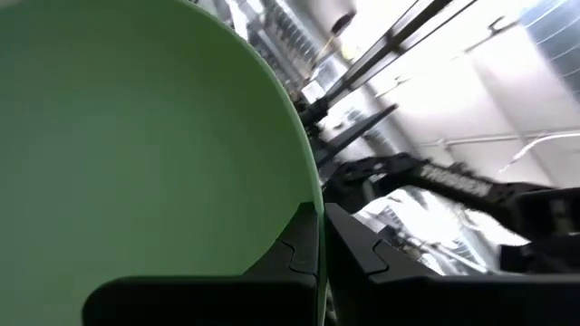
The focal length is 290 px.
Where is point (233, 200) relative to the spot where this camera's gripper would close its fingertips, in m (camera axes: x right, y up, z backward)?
(-0.040, 0.002, -0.037)

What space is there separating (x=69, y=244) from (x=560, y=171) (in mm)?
3517

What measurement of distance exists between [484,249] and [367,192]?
175.68 inches

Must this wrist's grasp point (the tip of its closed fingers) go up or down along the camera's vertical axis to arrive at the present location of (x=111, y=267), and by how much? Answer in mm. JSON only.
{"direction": "down", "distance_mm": 34}

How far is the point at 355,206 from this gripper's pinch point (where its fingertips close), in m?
0.409

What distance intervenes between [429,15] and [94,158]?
81.74 inches

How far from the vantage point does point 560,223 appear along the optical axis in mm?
267

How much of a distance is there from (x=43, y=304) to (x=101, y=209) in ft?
0.167

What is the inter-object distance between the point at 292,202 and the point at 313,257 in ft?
0.205

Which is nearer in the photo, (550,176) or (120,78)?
(120,78)

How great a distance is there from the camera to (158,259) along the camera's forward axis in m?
0.152

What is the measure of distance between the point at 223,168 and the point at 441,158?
434.1 centimetres

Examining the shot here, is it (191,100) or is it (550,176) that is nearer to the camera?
(191,100)

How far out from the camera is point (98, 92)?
0.156 m

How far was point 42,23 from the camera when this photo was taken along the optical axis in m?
0.143

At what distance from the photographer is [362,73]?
9.448ft

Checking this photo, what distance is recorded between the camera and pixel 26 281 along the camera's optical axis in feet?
0.479

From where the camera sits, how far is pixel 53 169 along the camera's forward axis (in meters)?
0.157

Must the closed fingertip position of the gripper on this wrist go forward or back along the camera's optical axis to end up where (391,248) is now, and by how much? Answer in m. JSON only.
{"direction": "back", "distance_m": 0.040}

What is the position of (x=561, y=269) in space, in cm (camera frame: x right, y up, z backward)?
(21.9, -8.5, -23.7)

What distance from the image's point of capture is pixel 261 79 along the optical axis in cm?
12.7

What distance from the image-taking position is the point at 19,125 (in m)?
0.153

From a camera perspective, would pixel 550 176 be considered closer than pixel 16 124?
No

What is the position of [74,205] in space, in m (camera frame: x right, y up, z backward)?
(-0.118, -0.021, -0.157)

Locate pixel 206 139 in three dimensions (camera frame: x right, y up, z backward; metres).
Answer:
(-0.045, 0.014, -0.152)
